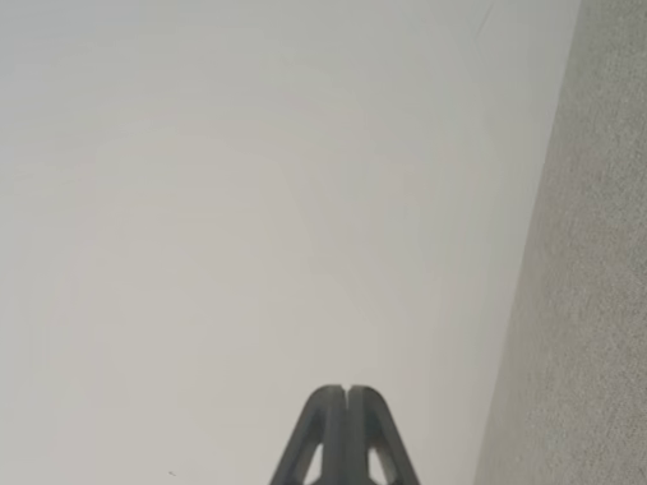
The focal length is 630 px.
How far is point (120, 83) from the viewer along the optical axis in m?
0.487

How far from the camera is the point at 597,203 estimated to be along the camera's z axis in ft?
0.953

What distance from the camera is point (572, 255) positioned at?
1.051 ft

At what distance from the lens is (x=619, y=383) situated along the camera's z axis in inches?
10.17

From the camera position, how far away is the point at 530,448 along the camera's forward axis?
0.371m

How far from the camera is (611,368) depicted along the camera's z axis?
266 millimetres

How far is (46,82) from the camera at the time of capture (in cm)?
48.3

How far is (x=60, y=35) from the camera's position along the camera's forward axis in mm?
474

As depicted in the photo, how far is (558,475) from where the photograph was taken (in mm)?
325
